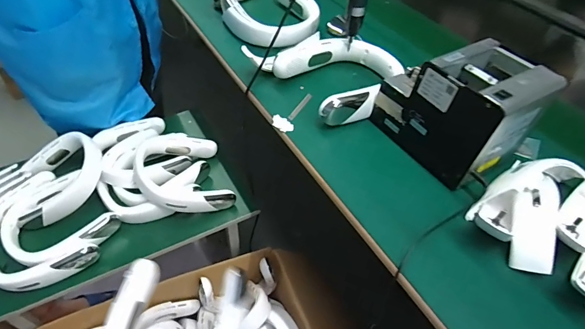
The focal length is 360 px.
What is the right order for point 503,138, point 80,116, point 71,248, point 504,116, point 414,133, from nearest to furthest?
point 504,116 < point 503,138 < point 414,133 < point 71,248 < point 80,116

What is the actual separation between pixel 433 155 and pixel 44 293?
73.5cm

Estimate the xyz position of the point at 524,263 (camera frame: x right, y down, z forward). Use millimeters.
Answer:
(274, 119, 445)

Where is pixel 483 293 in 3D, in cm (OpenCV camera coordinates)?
(27.3, 18.8, 53.1)

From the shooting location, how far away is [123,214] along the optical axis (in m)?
0.73

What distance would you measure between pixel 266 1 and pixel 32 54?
55.5 centimetres

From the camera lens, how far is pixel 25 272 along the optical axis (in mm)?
626

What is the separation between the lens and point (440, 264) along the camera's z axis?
1.831 ft

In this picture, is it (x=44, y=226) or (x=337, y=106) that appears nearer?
(x=337, y=106)

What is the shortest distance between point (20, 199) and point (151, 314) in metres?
0.39

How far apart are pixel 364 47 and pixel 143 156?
50.4cm

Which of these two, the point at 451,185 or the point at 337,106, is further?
the point at 337,106

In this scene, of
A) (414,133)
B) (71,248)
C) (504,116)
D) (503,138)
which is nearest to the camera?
(504,116)

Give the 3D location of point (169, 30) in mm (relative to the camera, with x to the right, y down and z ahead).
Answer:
(-379, -405, 1088)

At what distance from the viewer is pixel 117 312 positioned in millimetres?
508

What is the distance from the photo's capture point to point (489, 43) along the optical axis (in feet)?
1.76

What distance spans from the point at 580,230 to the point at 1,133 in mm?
2271

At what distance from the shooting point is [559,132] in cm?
64.8

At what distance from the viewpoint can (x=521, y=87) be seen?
0.46m

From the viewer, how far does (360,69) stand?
731 millimetres

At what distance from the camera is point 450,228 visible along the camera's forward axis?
53.2cm

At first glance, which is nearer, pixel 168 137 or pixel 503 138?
pixel 503 138

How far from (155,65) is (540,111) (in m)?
0.81
